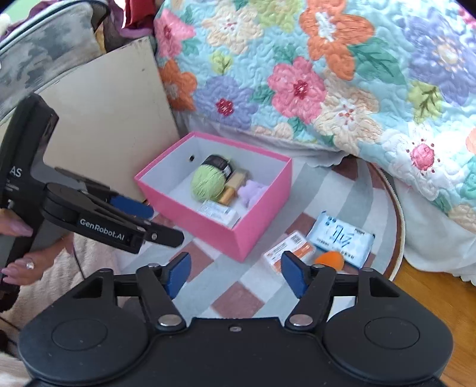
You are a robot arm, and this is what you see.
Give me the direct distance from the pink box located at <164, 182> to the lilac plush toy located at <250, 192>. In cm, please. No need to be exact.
approximately 22 centimeters
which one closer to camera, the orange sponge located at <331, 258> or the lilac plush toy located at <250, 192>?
the orange sponge
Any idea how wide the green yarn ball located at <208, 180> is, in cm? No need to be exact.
approximately 8 centimeters
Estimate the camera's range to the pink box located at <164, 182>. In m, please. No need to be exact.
approximately 0.54 meters
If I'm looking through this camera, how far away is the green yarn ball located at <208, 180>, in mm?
approximately 491 millimeters
